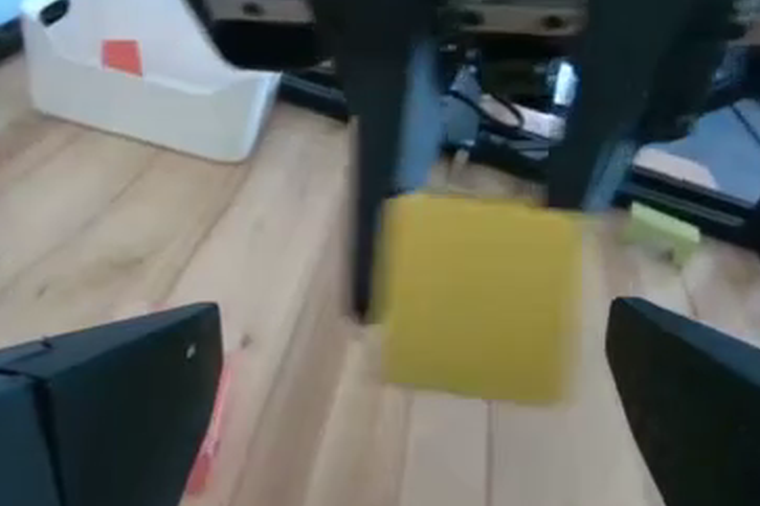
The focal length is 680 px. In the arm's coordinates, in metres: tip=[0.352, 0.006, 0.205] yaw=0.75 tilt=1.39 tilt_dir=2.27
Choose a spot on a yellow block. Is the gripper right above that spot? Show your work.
Yellow block: pixel (480, 258)
Spot straight below the gripper: (416, 332)
Gap right in the picture ≈ 0.005 m
Gap up in the picture ≈ -0.001 m
Picture right, in the arm's axes = (cos(yaw), sin(yaw)) = (cos(0.75), sin(0.75)) = (0.732, 0.682)
Picture up, in the arm's axes = (-sin(yaw), cos(yaw)) = (-0.682, 0.732)
Move = gap right × picture right + gap up × picture up = 0.005 × (0.732, 0.682) + (-0.001) × (-0.682, 0.732) = (0.004, 0.003) m
Goal = tip + move = (0.352, 0.006) + (0.004, 0.003) = (0.356, 0.009) m
Length of the move = √(0.004² + 0.003²) = 0.005 m
Lined up (within 0.02 m)? 0.005 < 0.02, so yes
